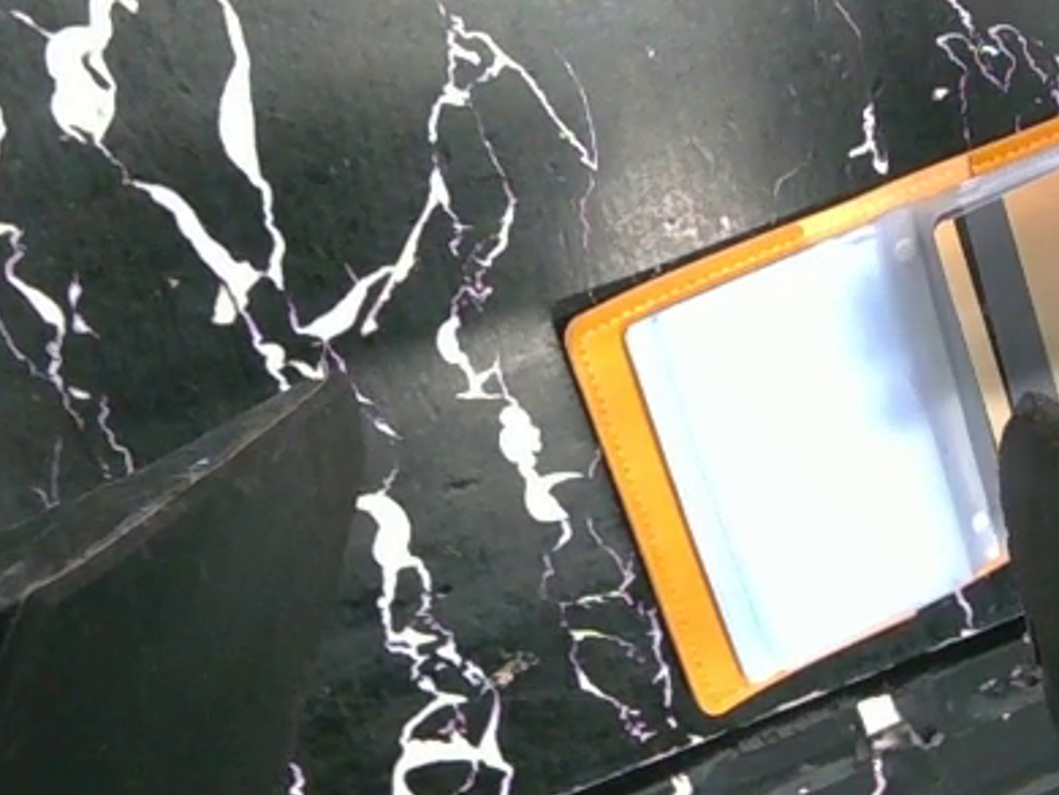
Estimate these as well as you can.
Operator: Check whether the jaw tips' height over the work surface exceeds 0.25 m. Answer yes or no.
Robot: No
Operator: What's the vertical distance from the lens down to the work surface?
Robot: It's 0.242 m up.
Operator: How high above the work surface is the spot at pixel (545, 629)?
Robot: It's 0.000 m up.
